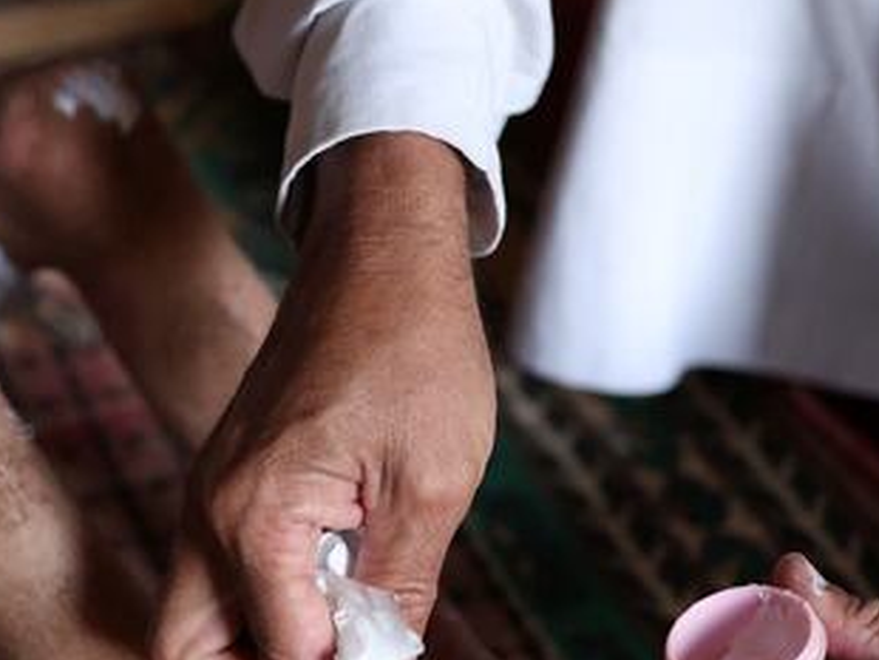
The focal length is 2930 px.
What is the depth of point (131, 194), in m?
1.011
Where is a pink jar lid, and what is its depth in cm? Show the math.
Location: (747, 644)
Endpoints: (667, 647), (823, 638)
Apparent size = √((823 − 667)² + (647 − 638)²) = 156 px
True size ≈ 4.5 cm
Distance from the camera = focal length × true size ÷ apparent size = 2930 × 4.5 ÷ 156 = 84.5 cm
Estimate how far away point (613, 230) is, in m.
1.051
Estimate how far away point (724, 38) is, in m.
1.020
